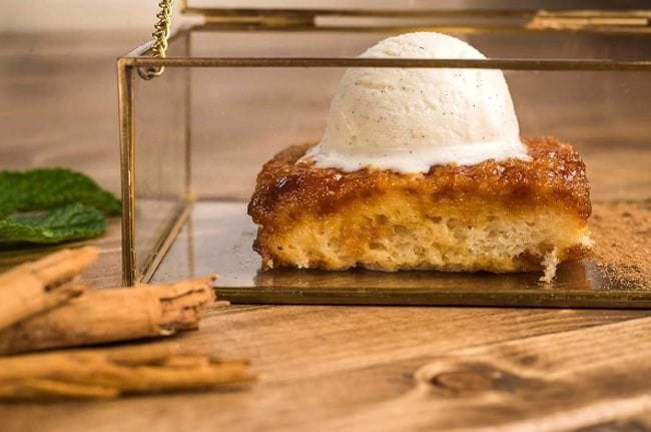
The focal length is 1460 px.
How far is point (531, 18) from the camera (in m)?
0.49
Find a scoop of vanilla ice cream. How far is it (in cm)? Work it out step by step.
Pixel: (420, 112)
Opposite edges: (328, 120), (512, 102)
Apparent span = √((512 - 328)² + (120 - 102)²) = 185 px
Actual span ≈ 5.2 cm
Distance from the camera = focal length × actual span / apparent span = 1460 × 5.2 / 185 = 41.0 cm
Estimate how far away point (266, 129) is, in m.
0.53
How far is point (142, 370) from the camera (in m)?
0.33
